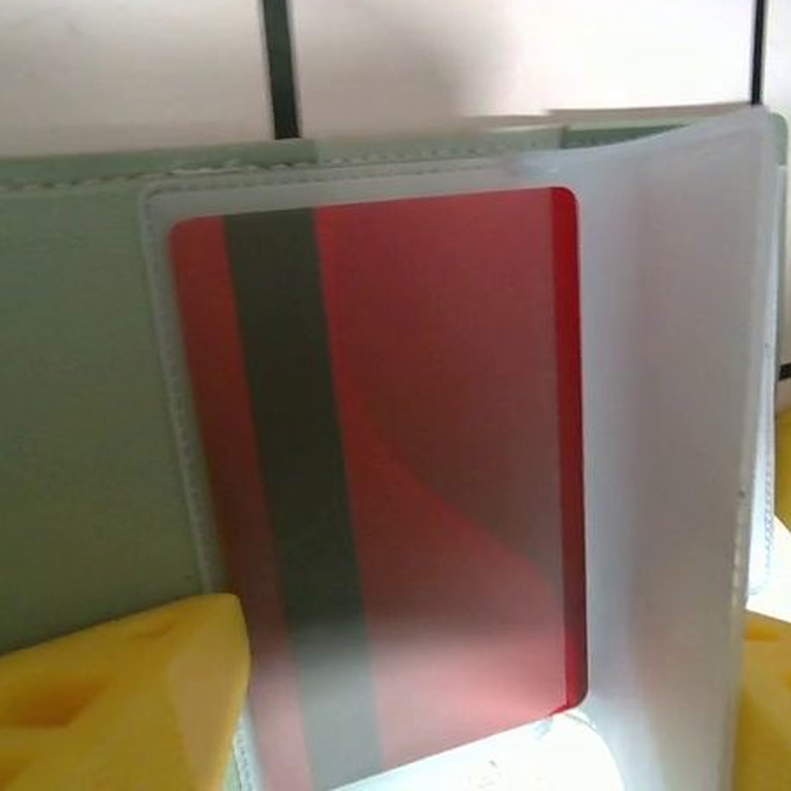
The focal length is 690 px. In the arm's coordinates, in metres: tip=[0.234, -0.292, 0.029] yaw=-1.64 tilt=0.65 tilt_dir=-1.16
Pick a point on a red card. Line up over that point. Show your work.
Red card: pixel (408, 459)
Spot straight below the gripper: (419, 603)
Offset right in the image ≈ -0.002 m
Offset up in the image ≈ 0.023 m
Image right, in the arm's axes = (cos(yaw), sin(yaw)) = (cos(-1.64), sin(-1.64)) = (-0.069, -0.998)
Image up, in the arm's axes = (-sin(yaw), cos(yaw)) = (0.998, -0.069)
Move = offset right × image right + offset up × image up = -0.002 × (-0.069, -0.998) + 0.023 × (0.998, -0.069) = (0.023, 0.000) m
New position = tip + move = (0.234, -0.292) + (0.023, 0.000) = (0.257, -0.292) m
Length of the move = √(0.023² + 0.000²) = 0.023 m
Lined up to begin with (within 0.02 m)? 0.023 ≥ 0.02, so no
